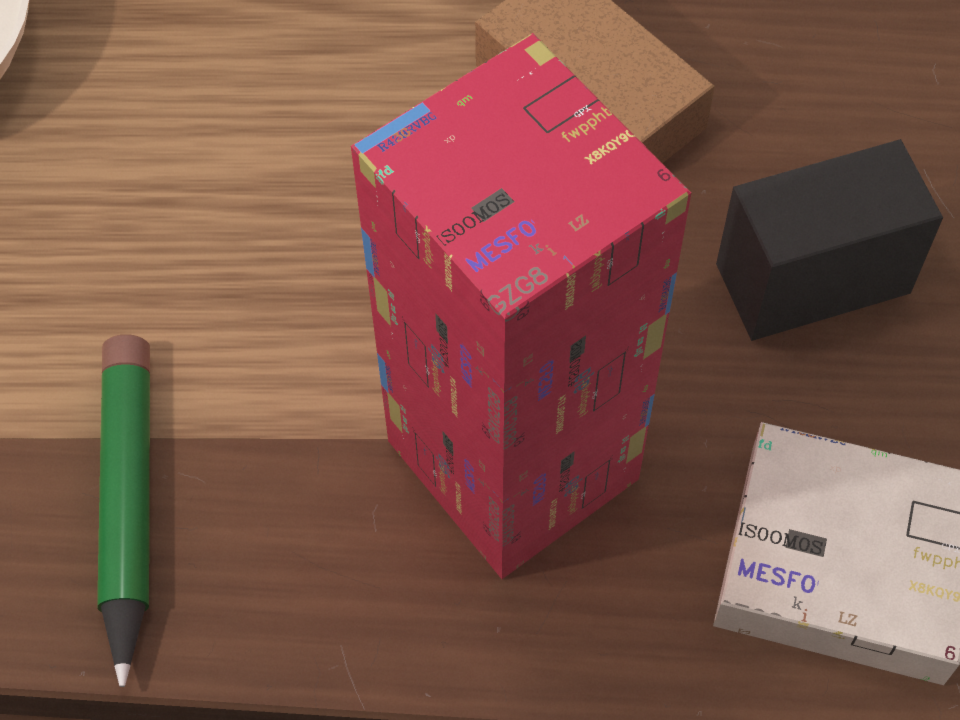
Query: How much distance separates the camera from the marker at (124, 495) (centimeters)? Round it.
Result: 64 cm
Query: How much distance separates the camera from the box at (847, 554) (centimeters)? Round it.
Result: 62 cm
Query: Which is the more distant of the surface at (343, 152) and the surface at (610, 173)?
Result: the surface at (343, 152)
